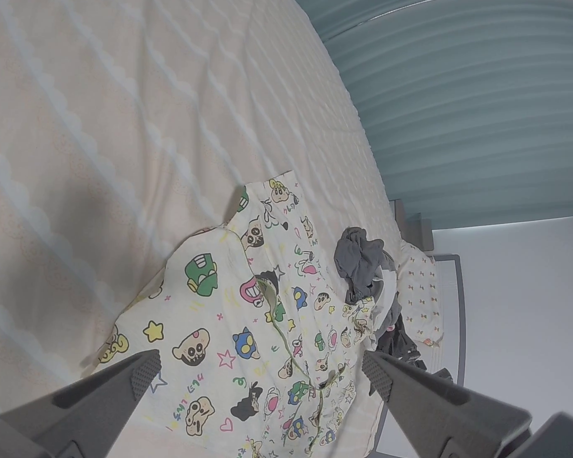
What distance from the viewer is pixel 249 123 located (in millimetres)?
336

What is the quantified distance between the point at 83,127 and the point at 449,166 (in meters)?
1.795

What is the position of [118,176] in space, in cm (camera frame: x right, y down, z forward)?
(-15.6, -5.3, 16.5)

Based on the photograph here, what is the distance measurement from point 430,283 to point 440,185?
28.15 inches

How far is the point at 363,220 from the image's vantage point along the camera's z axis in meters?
0.777

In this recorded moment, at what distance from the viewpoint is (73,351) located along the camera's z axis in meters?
0.107

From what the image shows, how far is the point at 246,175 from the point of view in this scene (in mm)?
314

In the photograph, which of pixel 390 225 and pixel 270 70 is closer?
pixel 270 70

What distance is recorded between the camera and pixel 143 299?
0.543 feet

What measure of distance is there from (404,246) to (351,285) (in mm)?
1049

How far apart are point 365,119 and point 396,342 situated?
1.261m

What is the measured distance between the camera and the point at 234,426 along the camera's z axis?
0.699 ft

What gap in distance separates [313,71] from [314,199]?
497 mm

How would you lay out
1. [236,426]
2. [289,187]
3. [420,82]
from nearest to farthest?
[236,426], [289,187], [420,82]

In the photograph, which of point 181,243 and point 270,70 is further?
point 270,70

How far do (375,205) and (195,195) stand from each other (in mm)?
935

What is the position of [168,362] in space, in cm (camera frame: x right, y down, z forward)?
(-11.7, 13.3, 17.3)

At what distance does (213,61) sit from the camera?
0.287m

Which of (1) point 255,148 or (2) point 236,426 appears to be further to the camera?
(1) point 255,148

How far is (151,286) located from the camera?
177mm

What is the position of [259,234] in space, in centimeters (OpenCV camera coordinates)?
(-3.6, 0.7, 28.9)

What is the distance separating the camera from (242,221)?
0.261 meters

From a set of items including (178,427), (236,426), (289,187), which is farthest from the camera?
(289,187)
